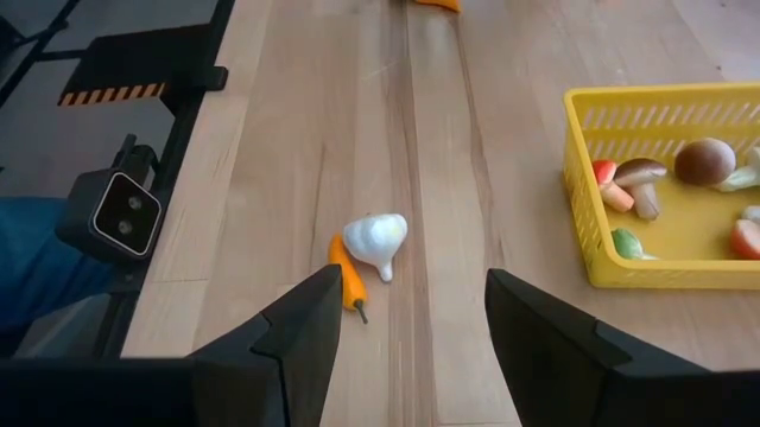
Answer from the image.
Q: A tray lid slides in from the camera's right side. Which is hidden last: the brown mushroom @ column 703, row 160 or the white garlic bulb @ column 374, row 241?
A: the white garlic bulb
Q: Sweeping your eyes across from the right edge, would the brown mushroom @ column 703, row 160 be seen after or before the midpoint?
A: before
